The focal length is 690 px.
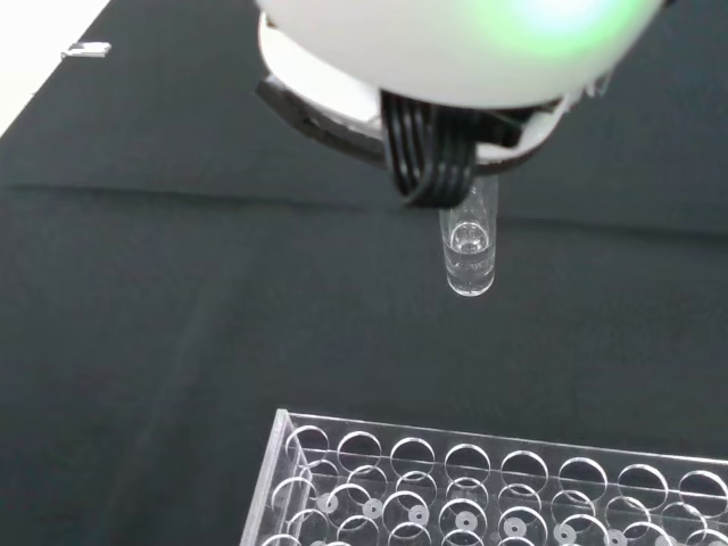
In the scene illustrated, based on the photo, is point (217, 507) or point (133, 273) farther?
point (133, 273)

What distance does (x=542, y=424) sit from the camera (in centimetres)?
38.3

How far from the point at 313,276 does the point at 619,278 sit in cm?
19.7

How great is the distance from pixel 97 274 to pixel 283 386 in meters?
0.17

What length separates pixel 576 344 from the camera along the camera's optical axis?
0.41 meters

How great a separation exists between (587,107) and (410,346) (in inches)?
10.19

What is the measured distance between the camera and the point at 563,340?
1.362 feet

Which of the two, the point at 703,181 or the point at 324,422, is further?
the point at 703,181

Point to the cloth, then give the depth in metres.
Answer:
[171,307], 0.463 metres

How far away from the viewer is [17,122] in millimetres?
612

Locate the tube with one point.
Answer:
(469, 245)

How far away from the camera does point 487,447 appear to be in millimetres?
374

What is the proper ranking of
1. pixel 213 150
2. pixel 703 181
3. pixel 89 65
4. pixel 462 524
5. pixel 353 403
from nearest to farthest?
1. pixel 462 524
2. pixel 353 403
3. pixel 703 181
4. pixel 213 150
5. pixel 89 65

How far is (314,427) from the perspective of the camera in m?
0.38

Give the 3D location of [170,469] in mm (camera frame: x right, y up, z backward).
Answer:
(-110, -109, -389)

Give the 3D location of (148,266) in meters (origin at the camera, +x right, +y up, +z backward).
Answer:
(-0.153, 0.005, -0.488)

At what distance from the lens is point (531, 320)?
42.7 centimetres

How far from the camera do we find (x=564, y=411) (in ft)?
1.27

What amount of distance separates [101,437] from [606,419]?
0.937 feet
